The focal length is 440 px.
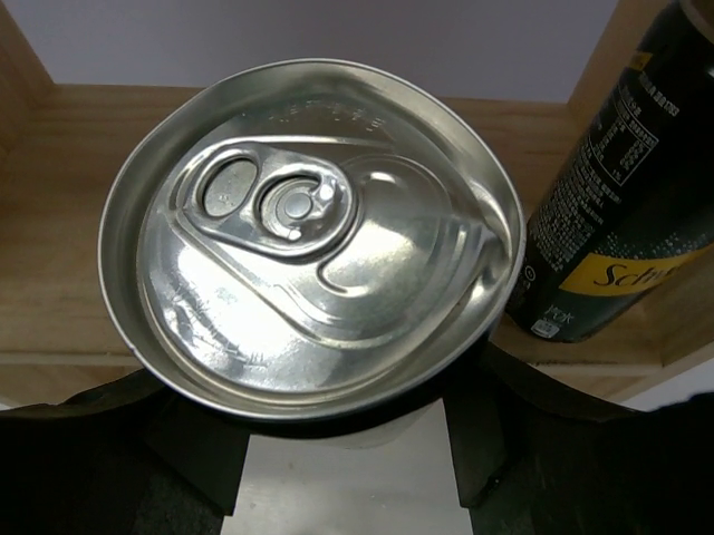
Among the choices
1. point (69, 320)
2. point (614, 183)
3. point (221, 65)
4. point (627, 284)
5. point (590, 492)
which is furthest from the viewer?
point (221, 65)

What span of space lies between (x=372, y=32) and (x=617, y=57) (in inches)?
8.19

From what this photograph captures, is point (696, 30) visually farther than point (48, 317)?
No

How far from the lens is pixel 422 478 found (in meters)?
0.380

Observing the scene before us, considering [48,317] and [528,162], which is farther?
[528,162]

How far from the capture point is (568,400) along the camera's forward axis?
0.086 meters

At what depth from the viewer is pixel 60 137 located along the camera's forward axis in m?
0.281

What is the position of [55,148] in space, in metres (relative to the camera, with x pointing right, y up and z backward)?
(-0.198, 0.074, -0.276)

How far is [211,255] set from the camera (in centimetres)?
9.7

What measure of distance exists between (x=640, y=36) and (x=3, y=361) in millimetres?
365

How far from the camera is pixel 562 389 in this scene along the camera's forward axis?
0.089 meters

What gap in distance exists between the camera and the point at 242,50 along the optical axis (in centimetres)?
41.6

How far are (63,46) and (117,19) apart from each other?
0.079 m

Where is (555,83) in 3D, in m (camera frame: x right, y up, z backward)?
(0.177, 0.171, -0.407)

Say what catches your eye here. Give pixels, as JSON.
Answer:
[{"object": "slim can", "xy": [312, 234]}]

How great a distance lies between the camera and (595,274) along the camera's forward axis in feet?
0.542

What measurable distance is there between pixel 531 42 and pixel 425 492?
40.1 centimetres

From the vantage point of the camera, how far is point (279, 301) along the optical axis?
3.68 inches
